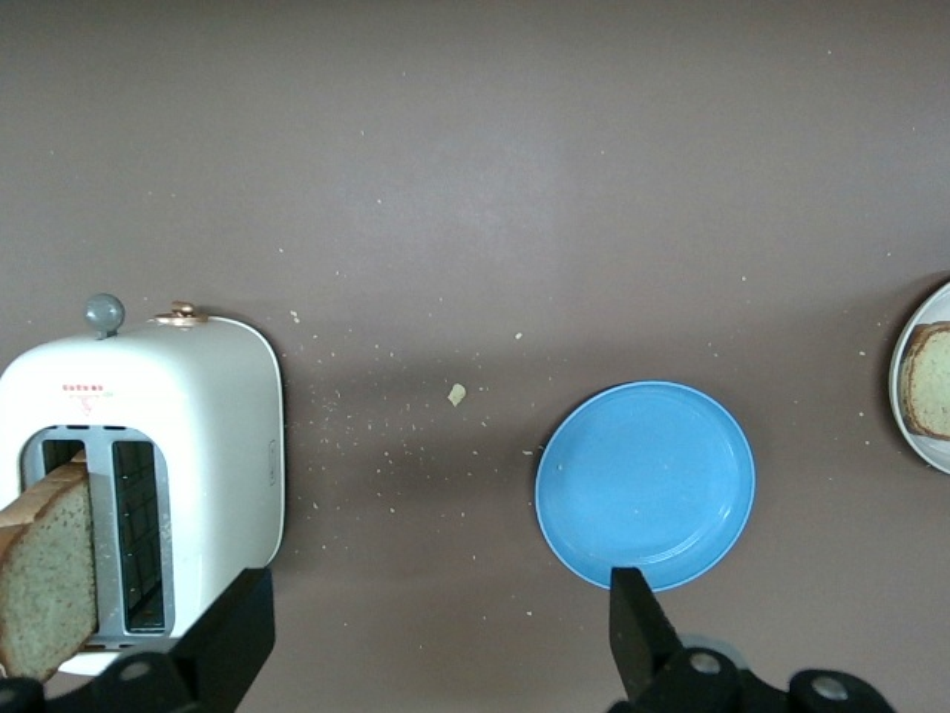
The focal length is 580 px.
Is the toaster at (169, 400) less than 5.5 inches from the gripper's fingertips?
no
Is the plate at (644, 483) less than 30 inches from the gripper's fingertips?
yes
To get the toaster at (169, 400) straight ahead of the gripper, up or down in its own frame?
up
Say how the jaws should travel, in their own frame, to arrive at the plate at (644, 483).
right by 6.3 inches / down by 3.2 inches / forward by 14.1 inches
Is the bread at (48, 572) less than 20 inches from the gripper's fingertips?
yes
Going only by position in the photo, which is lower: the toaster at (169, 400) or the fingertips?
the fingertips
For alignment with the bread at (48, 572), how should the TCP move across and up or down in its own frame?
left by 9.2 inches / down by 2.8 inches
